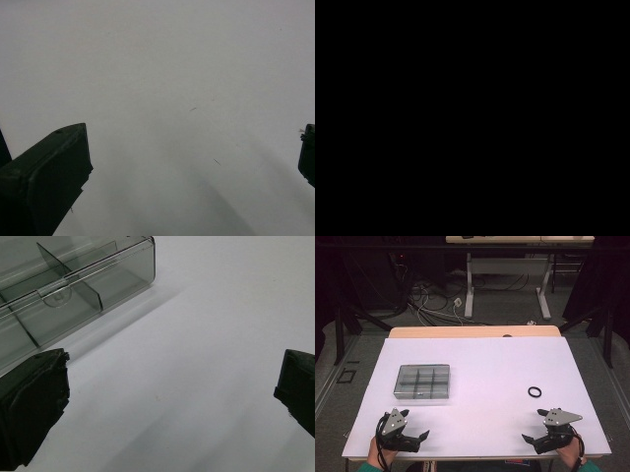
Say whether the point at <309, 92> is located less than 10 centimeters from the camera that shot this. No
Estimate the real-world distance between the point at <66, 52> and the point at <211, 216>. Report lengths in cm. 18.7 centimeters
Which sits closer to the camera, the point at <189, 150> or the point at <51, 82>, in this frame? The point at <189, 150>
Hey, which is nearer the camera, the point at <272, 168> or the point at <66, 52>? The point at <272, 168>
